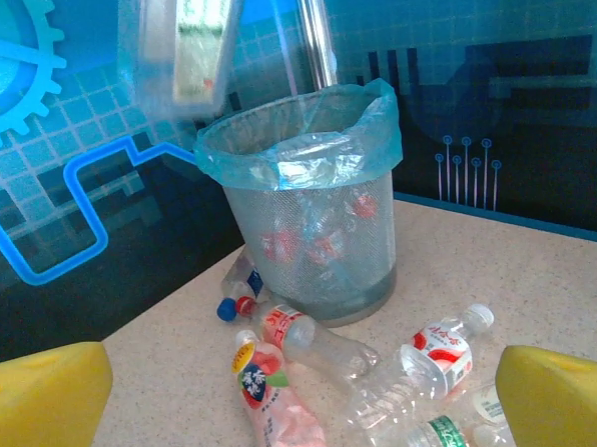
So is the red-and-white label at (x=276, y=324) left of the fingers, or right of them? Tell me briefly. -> Easy: left.
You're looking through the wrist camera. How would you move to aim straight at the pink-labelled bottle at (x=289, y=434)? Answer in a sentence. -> 1.0 centimeters to the left and 28.1 centimeters down should do it.
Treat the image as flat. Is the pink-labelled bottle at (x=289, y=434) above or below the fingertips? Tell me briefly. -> The pink-labelled bottle at (x=289, y=434) appears below the fingertips in the image.
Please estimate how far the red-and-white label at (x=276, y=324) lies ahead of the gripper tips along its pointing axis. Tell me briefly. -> 33.2 centimeters.
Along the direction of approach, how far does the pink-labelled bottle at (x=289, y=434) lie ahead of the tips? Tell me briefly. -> 17.5 centimeters forward.
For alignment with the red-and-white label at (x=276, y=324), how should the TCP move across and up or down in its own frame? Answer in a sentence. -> It's 3.2 centimeters to the left and 28.2 centimeters down in the gripper's frame.
